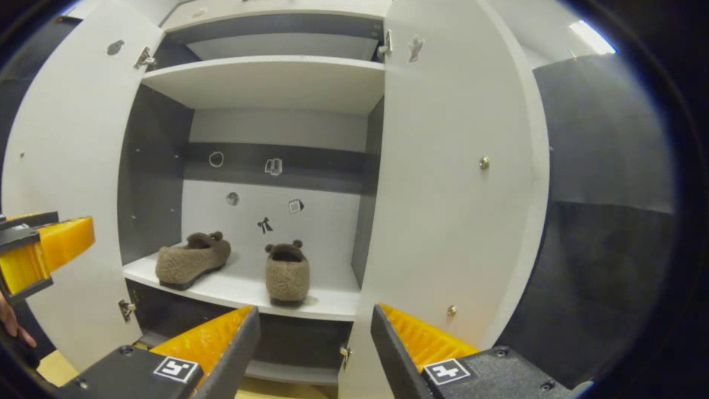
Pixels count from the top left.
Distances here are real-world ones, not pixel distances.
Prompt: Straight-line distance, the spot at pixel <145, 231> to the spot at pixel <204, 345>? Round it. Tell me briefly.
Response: Roughly 50 centimetres.

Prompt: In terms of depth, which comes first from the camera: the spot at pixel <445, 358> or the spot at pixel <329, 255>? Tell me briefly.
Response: Closer: the spot at pixel <445, 358>

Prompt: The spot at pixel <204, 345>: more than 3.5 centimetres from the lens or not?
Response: yes

